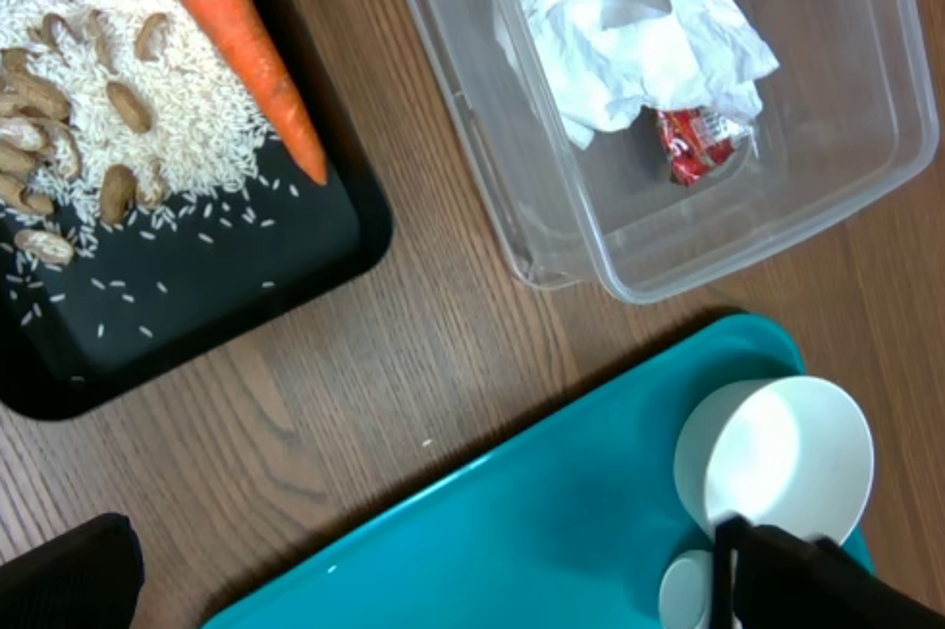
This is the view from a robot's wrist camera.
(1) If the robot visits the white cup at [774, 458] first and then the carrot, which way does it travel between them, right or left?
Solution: left
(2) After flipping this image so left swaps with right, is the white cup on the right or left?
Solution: left
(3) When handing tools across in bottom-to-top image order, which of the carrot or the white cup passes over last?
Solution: the carrot
